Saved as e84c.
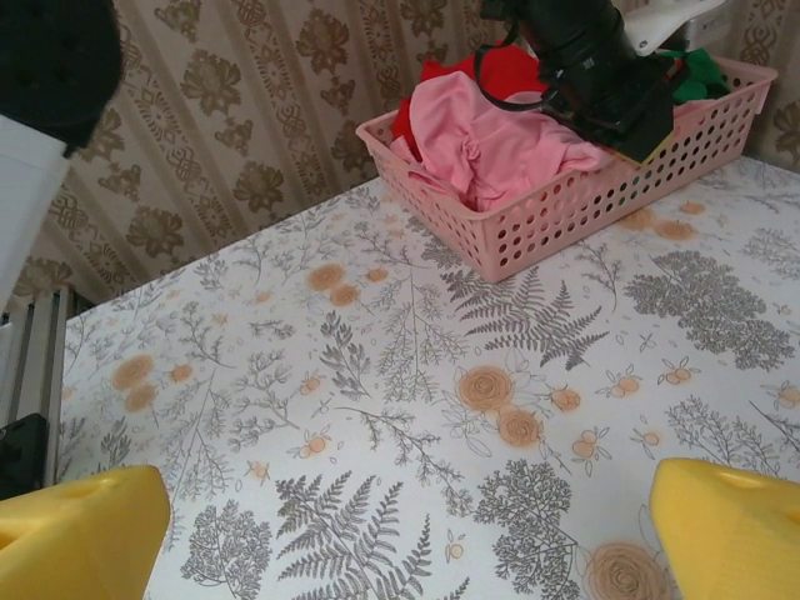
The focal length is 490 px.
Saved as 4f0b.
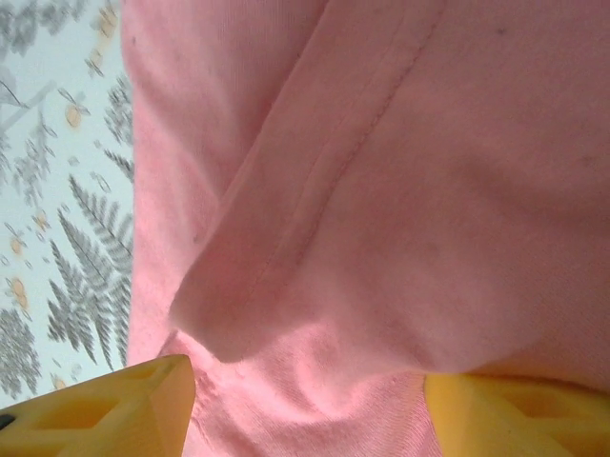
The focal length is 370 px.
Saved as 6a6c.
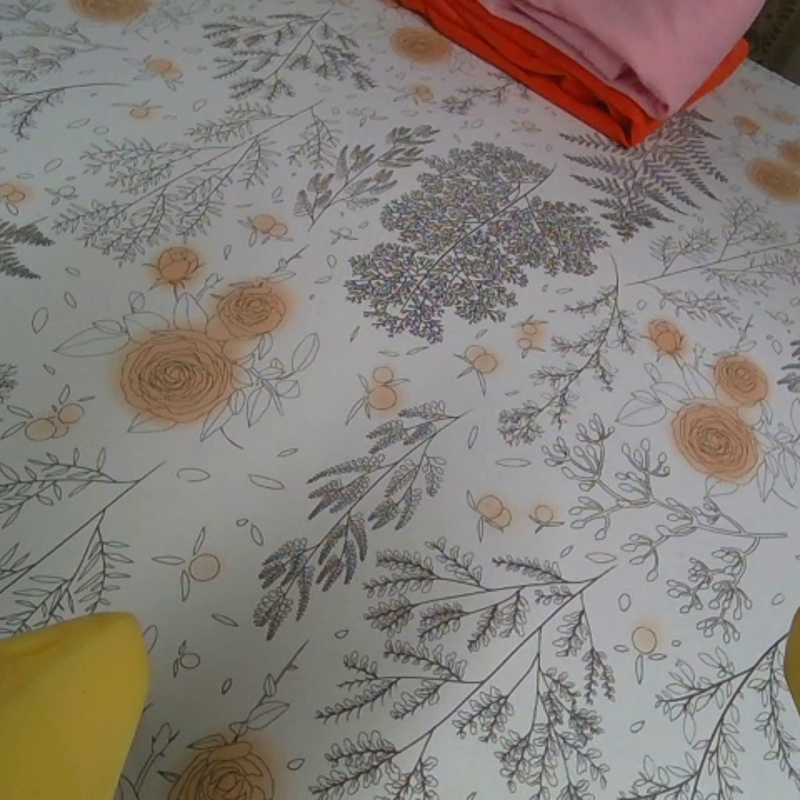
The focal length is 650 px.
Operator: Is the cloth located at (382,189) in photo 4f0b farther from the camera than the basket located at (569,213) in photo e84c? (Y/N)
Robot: N
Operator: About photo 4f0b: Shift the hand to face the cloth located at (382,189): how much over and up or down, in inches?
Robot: 0.7 inches right; 1.6 inches up
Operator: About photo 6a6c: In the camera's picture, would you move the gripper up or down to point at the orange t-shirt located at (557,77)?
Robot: Up
